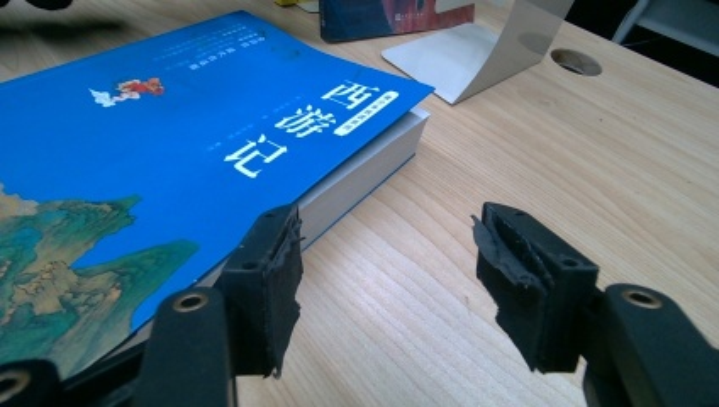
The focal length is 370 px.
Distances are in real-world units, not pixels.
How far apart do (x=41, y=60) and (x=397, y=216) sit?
10.38 inches

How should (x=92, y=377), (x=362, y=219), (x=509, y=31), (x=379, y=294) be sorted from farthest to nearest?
(x=509, y=31) > (x=362, y=219) > (x=379, y=294) > (x=92, y=377)

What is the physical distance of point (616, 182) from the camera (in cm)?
24.7

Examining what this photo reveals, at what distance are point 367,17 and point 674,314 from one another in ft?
1.029

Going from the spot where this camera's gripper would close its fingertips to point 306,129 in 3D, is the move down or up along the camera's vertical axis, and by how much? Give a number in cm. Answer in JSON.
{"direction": "up", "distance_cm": 4.5}

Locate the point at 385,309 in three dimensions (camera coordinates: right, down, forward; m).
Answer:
(0.013, 0.048, 0.168)

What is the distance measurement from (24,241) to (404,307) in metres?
0.151

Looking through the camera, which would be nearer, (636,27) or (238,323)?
(238,323)

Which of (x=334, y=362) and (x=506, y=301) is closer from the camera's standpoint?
(x=506, y=301)

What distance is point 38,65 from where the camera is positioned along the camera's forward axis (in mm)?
245

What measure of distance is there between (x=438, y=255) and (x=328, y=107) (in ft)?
0.317

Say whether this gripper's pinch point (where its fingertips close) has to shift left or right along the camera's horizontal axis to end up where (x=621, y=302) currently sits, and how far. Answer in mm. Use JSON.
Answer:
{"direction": "right", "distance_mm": 37}

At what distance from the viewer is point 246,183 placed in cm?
15.7

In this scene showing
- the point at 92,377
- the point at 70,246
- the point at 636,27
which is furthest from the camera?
the point at 636,27

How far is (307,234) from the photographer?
176 millimetres

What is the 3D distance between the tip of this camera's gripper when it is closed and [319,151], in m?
0.070

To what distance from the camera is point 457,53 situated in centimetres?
32.6

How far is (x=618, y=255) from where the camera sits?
207mm

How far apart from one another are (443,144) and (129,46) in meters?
0.205

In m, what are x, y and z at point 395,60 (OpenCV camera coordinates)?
(0.032, -0.120, 0.306)

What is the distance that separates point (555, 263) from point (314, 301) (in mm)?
116

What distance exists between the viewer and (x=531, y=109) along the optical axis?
290mm

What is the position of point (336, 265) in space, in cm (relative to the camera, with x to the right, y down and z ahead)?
(-1.0, 3.0, 18.0)

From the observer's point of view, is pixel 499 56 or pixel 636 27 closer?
pixel 499 56

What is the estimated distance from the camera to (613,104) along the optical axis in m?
0.311

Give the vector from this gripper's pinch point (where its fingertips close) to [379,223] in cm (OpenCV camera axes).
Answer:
(0.2, 0.2, 8.7)

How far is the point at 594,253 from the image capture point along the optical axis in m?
0.206
